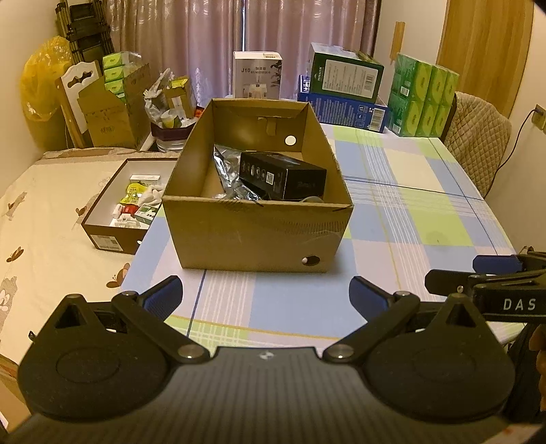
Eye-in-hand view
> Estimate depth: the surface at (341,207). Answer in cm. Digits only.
26.9
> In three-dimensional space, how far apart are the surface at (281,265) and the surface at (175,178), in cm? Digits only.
18.0
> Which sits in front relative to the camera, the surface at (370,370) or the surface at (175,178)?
surface at (370,370)
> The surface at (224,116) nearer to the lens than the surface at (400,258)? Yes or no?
no
